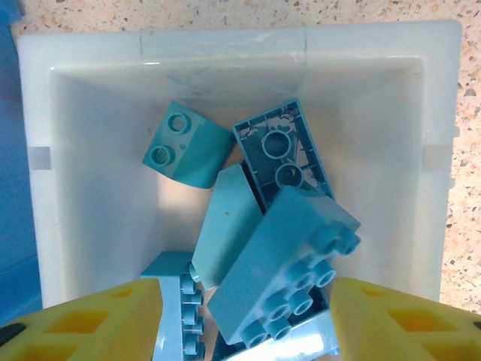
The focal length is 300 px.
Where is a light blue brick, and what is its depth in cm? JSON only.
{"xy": [234, 214], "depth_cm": 12.8}
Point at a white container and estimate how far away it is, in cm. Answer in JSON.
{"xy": [373, 86], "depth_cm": 9.6}
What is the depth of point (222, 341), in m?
0.144
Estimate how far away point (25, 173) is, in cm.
14.0
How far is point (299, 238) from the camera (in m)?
0.099
